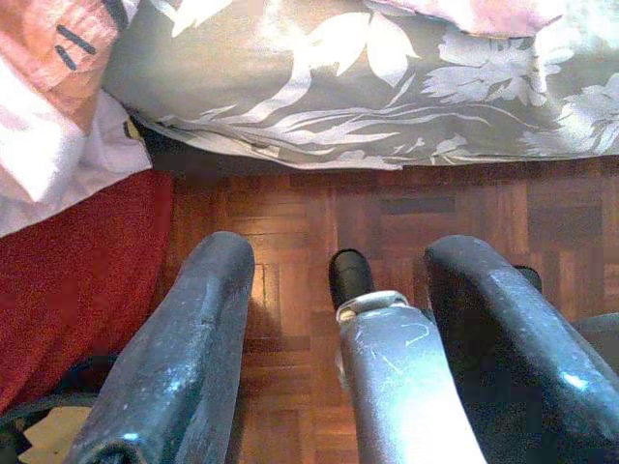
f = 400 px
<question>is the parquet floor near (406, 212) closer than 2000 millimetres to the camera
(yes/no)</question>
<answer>yes</answer>
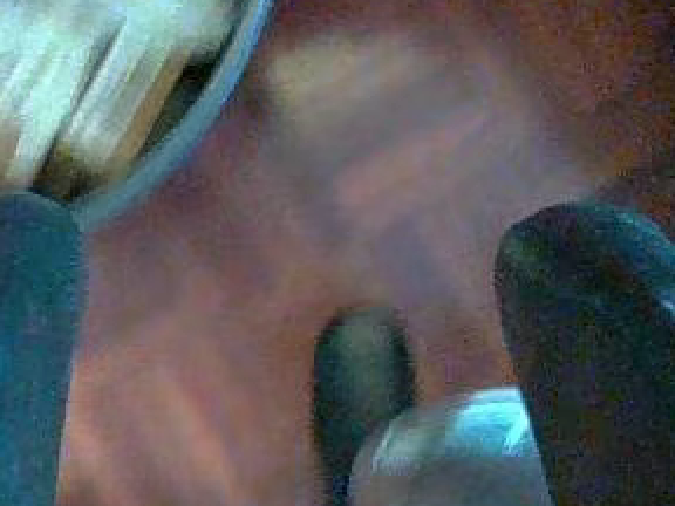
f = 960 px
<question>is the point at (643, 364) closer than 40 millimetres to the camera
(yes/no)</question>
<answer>no</answer>
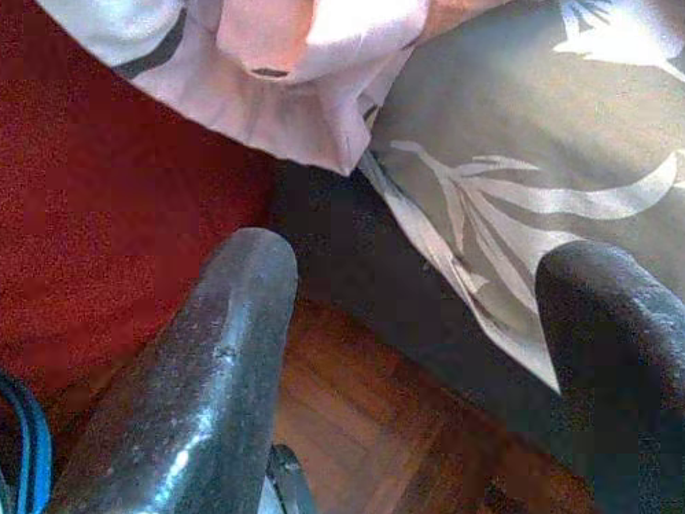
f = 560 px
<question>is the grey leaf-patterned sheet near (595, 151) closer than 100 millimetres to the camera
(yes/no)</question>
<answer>no</answer>
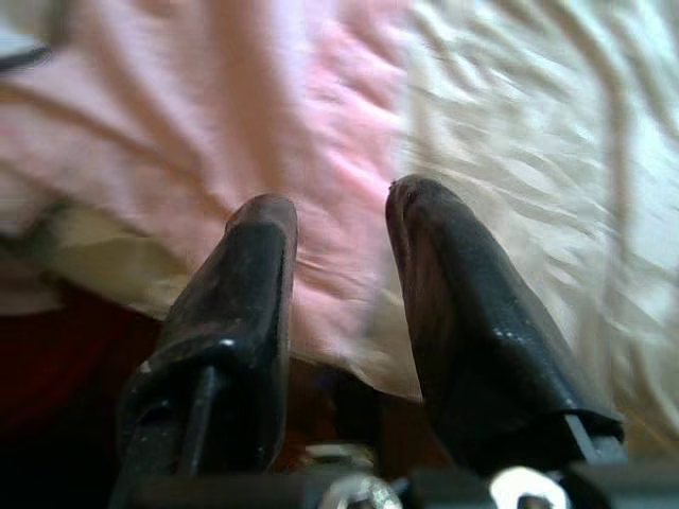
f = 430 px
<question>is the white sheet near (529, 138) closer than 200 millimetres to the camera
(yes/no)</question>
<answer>no</answer>
